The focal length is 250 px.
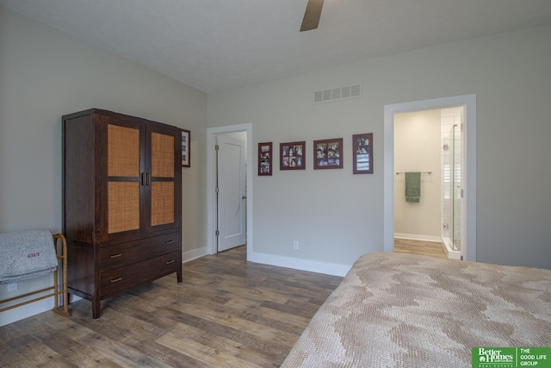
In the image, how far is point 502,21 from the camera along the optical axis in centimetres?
236

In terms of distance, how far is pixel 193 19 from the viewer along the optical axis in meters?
2.32

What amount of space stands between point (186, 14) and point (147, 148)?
134 centimetres

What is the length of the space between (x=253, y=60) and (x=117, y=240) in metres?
2.50

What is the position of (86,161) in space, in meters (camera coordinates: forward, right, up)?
(2.30, -1.72, 0.20)

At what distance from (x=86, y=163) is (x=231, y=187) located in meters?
2.53

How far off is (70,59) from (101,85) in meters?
0.34

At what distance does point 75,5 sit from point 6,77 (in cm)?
87

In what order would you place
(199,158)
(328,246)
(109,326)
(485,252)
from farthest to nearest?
(199,158) → (328,246) → (485,252) → (109,326)

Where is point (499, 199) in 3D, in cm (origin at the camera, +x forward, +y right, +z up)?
(260, 230, -16)

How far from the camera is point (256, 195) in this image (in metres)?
3.88

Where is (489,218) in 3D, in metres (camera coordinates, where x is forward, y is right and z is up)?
(2.64, 2.23, -0.36)

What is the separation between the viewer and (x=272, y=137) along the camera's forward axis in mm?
3750

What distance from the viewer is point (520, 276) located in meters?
1.48

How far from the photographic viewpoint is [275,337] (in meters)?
1.97

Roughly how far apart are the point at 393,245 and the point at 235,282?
1950mm

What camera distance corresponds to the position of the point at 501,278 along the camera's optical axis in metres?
1.44

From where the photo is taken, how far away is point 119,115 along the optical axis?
244 cm

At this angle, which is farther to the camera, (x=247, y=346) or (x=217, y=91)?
(x=217, y=91)

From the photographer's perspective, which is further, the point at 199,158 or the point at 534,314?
the point at 199,158

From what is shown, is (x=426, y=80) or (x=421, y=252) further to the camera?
(x=421, y=252)

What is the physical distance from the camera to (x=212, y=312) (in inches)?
93.0

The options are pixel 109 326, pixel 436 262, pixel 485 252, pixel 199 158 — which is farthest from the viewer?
pixel 199 158
